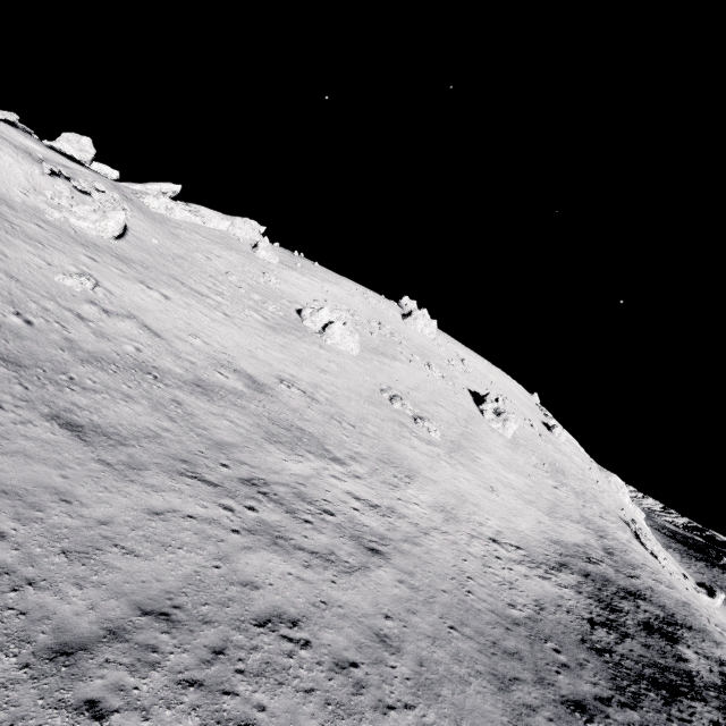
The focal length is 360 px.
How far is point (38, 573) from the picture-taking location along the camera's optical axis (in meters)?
6.99

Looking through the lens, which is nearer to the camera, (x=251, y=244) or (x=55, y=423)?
(x=55, y=423)

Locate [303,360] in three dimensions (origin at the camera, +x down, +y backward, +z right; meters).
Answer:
(-0.23, -29.47, -4.83)

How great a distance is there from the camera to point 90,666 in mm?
6137

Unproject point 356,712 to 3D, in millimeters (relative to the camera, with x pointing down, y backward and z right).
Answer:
(7603, -7887, -136)

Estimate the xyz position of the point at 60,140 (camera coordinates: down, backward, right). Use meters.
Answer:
(-23.45, -38.19, -31.80)

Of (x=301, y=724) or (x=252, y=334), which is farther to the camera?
(x=252, y=334)

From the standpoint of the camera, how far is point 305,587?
10.6m

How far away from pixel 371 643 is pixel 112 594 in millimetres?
6596

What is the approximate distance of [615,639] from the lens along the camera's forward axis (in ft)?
58.8

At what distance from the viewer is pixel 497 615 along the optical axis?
14883mm

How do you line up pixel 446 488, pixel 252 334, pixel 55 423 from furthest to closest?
pixel 252 334, pixel 446 488, pixel 55 423

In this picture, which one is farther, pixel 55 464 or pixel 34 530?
pixel 55 464

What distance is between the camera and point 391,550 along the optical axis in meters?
15.0

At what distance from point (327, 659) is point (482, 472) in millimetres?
25675

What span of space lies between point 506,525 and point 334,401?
588 inches

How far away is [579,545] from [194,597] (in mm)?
30820

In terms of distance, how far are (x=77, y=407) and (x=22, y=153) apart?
28178 millimetres

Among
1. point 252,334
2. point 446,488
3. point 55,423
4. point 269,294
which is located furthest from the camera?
point 269,294

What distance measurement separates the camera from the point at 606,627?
735 inches

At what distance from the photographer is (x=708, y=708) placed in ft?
50.5

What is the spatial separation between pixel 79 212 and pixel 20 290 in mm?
14811

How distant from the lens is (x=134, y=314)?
20312 millimetres
